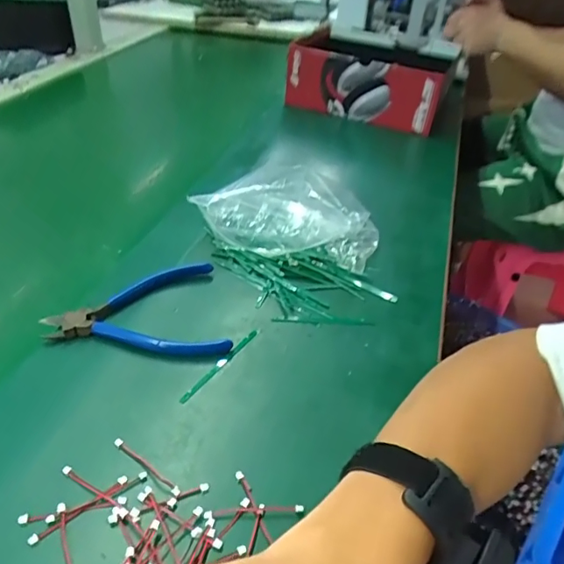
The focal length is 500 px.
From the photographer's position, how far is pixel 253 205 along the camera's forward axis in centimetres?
51.7

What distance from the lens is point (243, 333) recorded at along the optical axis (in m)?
0.41

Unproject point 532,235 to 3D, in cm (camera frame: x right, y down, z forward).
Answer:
(54.2, -10.2, 108.2)

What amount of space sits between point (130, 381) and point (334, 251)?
0.764 ft

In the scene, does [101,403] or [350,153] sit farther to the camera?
[350,153]

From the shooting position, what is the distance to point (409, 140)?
783 mm

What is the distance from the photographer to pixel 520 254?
1147 millimetres

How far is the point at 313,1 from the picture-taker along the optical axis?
3.728 ft

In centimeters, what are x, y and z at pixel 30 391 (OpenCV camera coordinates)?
(-17.7, 7.7, 35.0)

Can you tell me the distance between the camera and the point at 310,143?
2.932 feet

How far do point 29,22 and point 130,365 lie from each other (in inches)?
37.31

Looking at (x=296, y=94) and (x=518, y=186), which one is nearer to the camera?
(x=296, y=94)

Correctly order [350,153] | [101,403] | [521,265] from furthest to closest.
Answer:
[521,265]
[350,153]
[101,403]

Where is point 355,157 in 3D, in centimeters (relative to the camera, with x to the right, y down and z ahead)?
(12.5, -21.3, 85.1)

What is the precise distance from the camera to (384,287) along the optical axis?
1.544 ft

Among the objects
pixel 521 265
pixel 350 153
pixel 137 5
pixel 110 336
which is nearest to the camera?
pixel 110 336

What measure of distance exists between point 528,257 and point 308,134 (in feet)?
1.98

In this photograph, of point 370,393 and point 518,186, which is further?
point 518,186

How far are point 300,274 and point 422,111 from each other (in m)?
0.44

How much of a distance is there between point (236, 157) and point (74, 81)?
522mm

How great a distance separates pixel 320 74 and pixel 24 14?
662 mm

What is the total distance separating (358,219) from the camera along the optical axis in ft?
1.71

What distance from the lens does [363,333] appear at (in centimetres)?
42.4
